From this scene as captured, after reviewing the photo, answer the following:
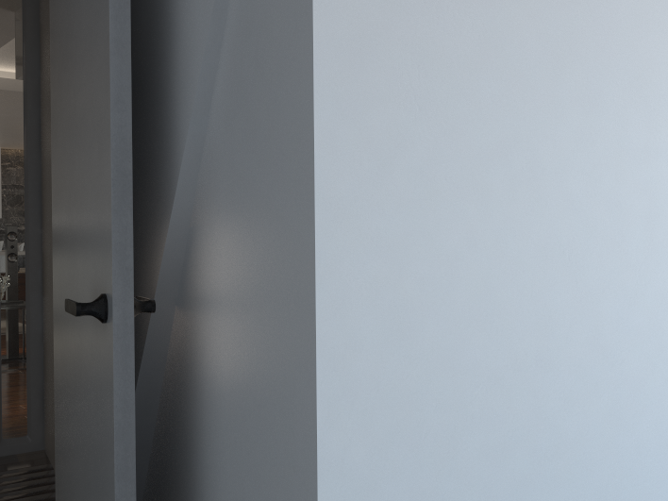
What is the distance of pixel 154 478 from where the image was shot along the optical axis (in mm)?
2176

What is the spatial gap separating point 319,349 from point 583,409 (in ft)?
1.71

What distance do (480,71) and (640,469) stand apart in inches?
30.6

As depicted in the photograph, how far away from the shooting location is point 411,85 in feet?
4.14

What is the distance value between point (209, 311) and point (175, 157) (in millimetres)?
333

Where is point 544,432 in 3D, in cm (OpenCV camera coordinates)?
(36, 31, 138)

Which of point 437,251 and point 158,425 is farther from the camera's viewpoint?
point 158,425

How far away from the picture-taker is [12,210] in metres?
4.55

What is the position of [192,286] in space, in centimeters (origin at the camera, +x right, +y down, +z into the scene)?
(-30, 8, 181)

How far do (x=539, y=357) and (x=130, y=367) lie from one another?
80cm

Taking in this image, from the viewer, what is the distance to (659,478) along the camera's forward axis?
4.91 ft

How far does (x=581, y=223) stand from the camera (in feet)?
4.63

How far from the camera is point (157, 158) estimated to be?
187 centimetres

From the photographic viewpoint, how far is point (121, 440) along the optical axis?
1.67 meters

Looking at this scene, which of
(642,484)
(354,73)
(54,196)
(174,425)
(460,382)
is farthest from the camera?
(54,196)

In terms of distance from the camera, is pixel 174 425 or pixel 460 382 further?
pixel 174 425

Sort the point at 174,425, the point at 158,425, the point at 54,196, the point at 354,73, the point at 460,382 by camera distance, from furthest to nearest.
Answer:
the point at 54,196, the point at 158,425, the point at 174,425, the point at 460,382, the point at 354,73

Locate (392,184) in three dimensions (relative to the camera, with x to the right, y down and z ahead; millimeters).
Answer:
(89, -100, 1249)

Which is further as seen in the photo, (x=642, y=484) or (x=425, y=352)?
(x=642, y=484)

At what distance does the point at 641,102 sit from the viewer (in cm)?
147

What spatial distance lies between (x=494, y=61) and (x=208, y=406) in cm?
89

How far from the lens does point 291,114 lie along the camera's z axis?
127 centimetres

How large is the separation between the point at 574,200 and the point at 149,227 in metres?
0.98
